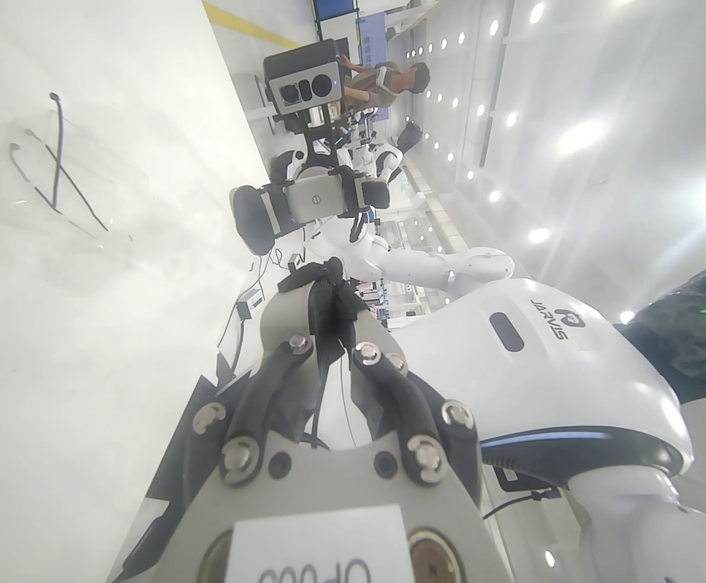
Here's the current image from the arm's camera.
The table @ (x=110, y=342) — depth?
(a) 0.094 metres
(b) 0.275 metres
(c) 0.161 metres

b

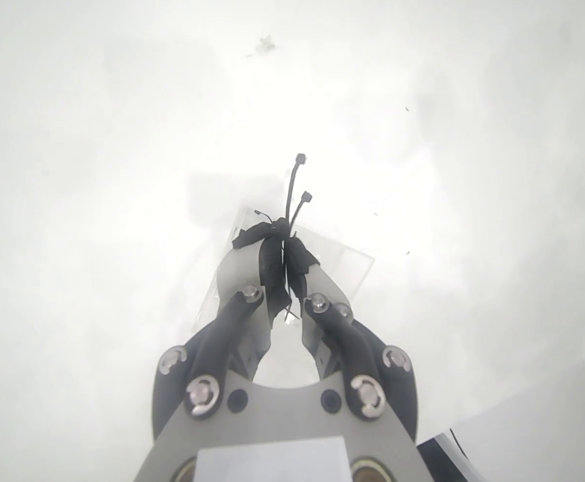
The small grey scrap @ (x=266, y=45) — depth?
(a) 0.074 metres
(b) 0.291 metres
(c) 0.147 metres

c

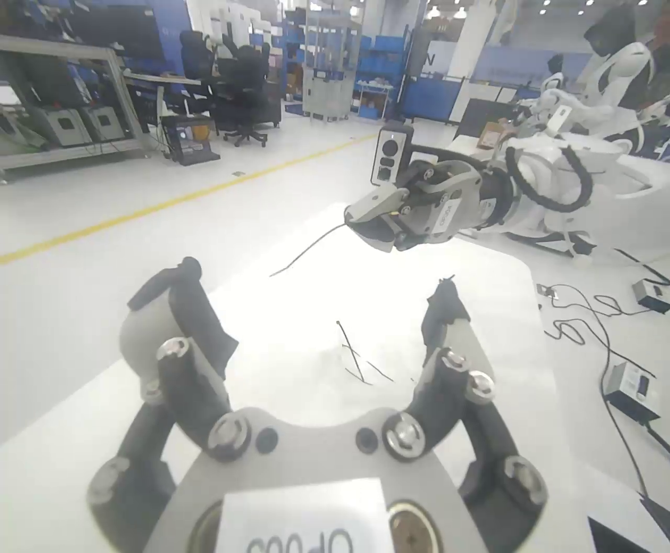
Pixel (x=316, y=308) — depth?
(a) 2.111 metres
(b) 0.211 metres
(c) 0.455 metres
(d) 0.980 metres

c

